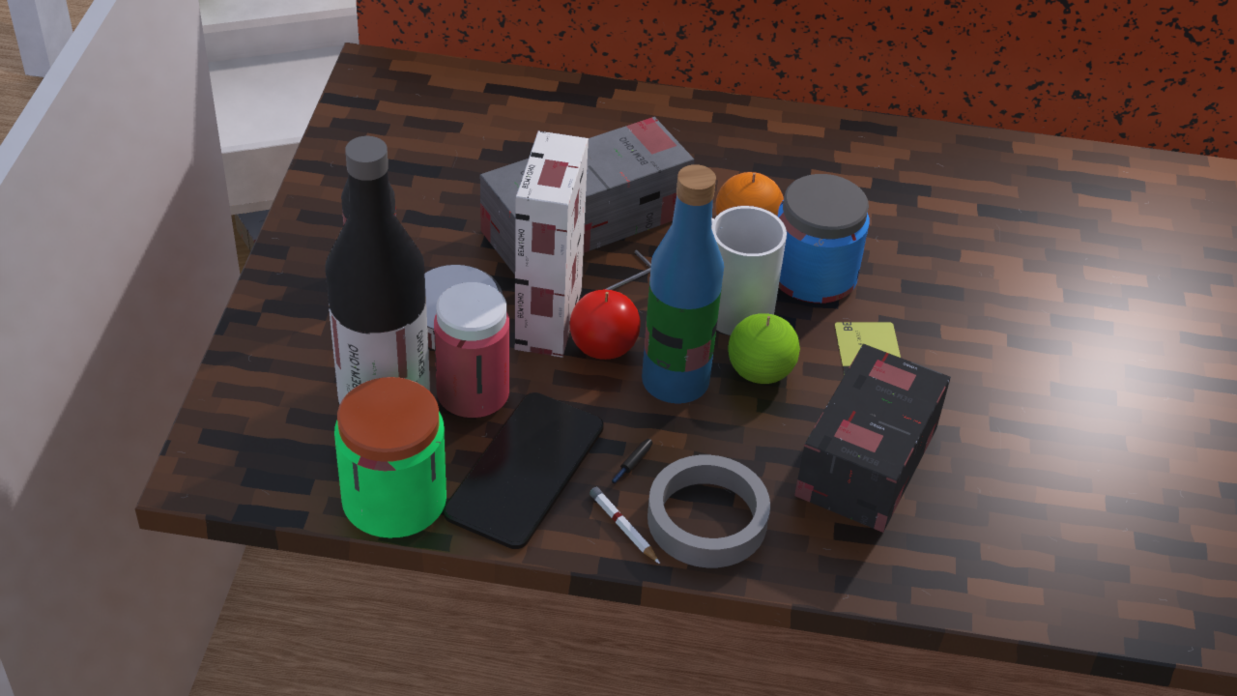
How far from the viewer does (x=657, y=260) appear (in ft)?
4.588

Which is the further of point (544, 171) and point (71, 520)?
point (71, 520)

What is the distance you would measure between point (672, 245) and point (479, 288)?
166 millimetres

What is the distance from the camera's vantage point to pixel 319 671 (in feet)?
7.204

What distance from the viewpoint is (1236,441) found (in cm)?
149.0

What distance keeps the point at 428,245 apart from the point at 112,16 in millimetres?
365

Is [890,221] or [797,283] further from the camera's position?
[890,221]

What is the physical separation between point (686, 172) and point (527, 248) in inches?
6.52

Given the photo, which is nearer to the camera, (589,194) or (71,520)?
(589,194)

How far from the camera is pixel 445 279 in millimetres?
1532

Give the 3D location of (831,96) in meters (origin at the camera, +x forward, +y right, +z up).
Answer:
(1.888, 0.235, 0.277)

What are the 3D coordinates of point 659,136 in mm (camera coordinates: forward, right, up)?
(1631, 39, 201)

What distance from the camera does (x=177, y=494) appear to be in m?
1.393

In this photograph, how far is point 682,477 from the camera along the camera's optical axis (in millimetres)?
1412

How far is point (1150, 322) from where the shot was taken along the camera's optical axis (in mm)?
1588

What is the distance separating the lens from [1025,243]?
1.657 m

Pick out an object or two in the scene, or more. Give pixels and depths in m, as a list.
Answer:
- jar (390, 457): 1.301 m

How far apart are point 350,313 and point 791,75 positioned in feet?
2.430
